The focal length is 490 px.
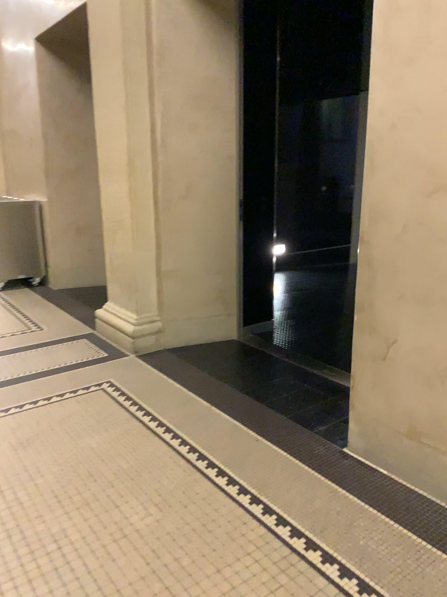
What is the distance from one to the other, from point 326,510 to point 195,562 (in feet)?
1.89

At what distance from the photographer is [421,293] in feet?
6.44

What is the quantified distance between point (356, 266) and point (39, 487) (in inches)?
67.0

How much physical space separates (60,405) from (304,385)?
1.50 metres

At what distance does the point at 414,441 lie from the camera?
2.11 metres

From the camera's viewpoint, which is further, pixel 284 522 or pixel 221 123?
pixel 221 123

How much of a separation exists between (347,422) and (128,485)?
114cm

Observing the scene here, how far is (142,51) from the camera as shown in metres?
3.36

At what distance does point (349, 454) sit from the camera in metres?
2.36

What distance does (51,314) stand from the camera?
4.62 m

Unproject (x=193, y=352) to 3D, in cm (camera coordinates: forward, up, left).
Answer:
(375, -46, 22)

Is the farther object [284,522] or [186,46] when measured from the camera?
[186,46]

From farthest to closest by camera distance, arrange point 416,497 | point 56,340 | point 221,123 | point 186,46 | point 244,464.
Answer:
point 56,340 > point 221,123 > point 186,46 > point 244,464 > point 416,497

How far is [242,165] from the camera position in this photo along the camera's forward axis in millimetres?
3770

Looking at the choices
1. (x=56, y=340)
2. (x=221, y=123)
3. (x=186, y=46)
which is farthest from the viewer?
(x=56, y=340)

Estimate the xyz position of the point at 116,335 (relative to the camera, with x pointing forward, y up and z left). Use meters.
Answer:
(3.97, -0.35, 0.85)

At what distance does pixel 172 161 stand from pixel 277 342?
1.56 metres

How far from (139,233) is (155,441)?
1.67 m

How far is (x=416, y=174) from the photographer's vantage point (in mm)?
1902

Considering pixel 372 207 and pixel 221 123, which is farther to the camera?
pixel 221 123

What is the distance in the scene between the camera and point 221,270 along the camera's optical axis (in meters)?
3.89

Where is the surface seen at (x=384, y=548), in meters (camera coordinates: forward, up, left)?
(1.78, -0.92, -0.58)

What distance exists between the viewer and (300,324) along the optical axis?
12.0ft
